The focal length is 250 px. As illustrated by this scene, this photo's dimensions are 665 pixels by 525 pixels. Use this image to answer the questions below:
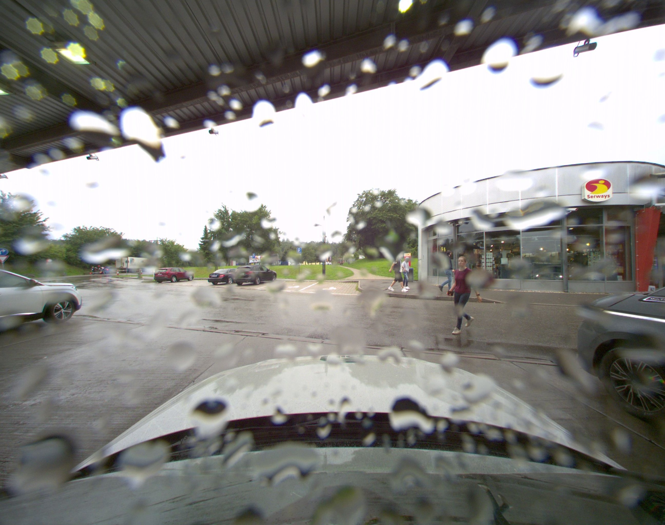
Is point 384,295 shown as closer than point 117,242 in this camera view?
Yes

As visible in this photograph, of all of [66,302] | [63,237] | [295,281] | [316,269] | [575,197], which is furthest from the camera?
[63,237]

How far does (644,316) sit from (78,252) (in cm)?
7742

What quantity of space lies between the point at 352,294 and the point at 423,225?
298 inches

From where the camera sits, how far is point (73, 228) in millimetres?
54841

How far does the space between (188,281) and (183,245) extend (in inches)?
2351

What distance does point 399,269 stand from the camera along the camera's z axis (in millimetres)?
12056

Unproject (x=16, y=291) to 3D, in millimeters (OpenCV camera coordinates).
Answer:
(-7441, 688, 5768)

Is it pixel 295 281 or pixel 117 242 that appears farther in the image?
pixel 117 242

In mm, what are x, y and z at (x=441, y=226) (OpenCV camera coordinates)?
(6700, -2158, 15900)

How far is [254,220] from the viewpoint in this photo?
163 feet

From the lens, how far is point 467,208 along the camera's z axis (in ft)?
42.4

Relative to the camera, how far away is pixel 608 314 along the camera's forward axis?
2656 mm

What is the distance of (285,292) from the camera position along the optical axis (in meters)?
14.2

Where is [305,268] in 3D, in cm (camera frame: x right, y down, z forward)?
(-379, 93, 2983)

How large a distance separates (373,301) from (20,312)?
380 inches

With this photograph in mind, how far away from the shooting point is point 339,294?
12256 millimetres

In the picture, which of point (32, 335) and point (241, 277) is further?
point (241, 277)

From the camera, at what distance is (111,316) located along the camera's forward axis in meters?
7.67

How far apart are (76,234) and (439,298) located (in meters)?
79.9

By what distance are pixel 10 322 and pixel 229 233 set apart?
164 feet

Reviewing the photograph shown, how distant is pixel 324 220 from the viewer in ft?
77.2

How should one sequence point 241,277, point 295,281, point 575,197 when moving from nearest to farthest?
point 575,197 < point 241,277 < point 295,281
